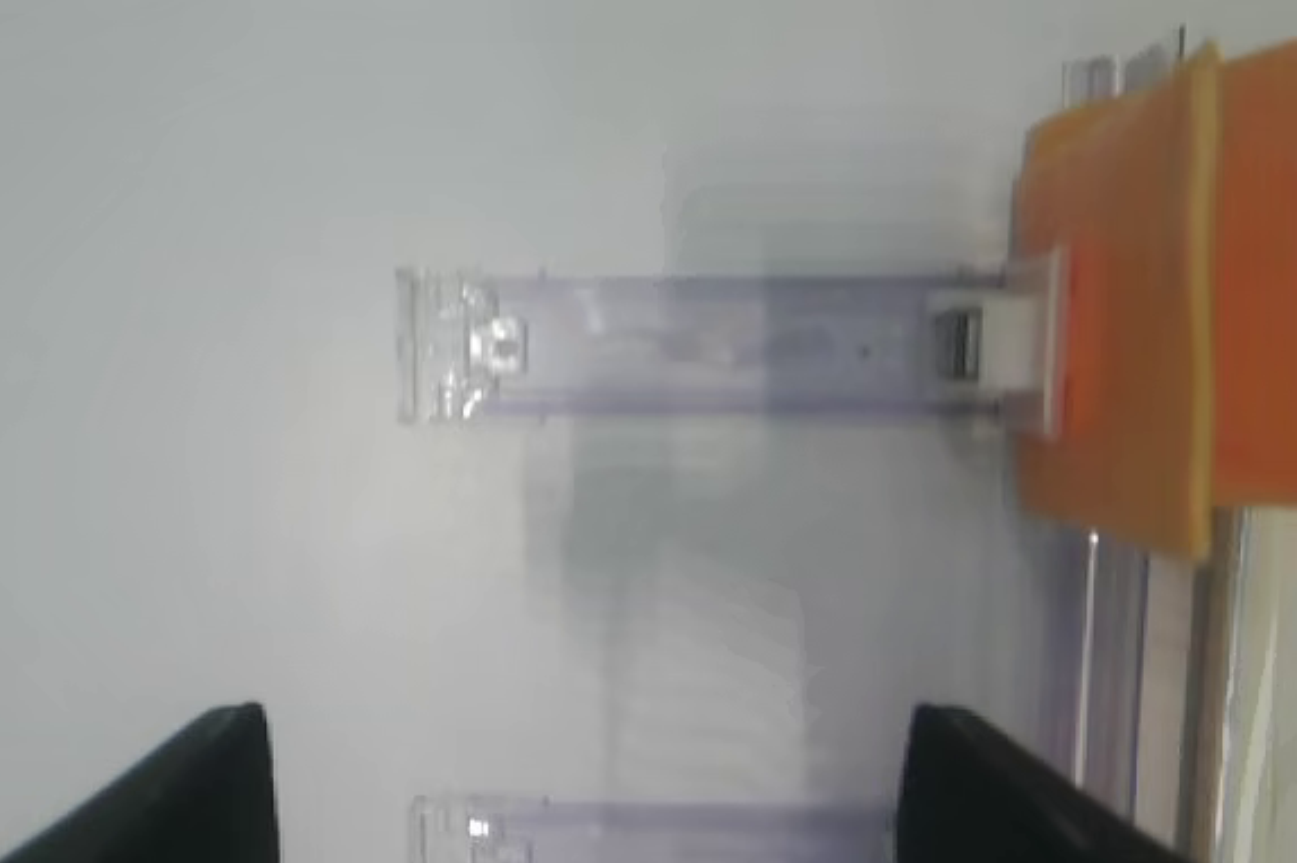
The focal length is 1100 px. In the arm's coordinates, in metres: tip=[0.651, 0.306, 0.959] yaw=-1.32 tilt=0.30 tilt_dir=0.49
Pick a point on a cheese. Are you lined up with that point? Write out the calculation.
Cheese: at (1128, 297)
Where the gripper would land: (622, 540)
Error right in the image ≈ 0.097 m
Error up in the image ≈ 0.056 m
Image right, in the arm's axes = (cos(yaw), sin(yaw)) = (cos(-1.32), sin(-1.32)) = (0.248, -0.969)
Image up, in the arm's axes = (-sin(yaw), cos(yaw)) = (0.969, 0.248)
Move = error right × image right + error up × image up = 0.097 × (0.248, -0.969) + 0.056 × (0.969, 0.248) = (0.078, -0.080) m
Goal = tip + move = (0.651, 0.306) + (0.078, -0.080) = (0.729, 0.226) m
Length of the move = √(0.078² + (-0.080)²) = 0.112 m
Lined up (within 0.02 m)? 0.112 ≥ 0.02, so no
